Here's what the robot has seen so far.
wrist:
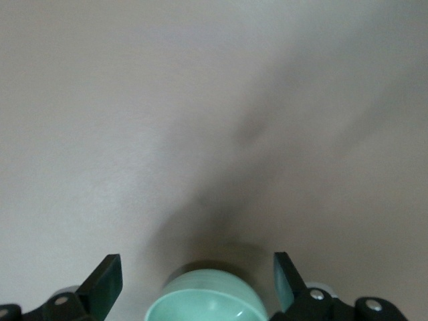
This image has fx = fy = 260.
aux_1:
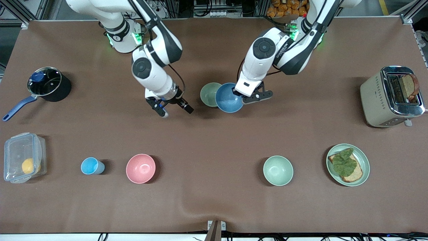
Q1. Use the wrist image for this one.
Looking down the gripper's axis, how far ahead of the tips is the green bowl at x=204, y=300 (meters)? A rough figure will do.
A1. 0.12

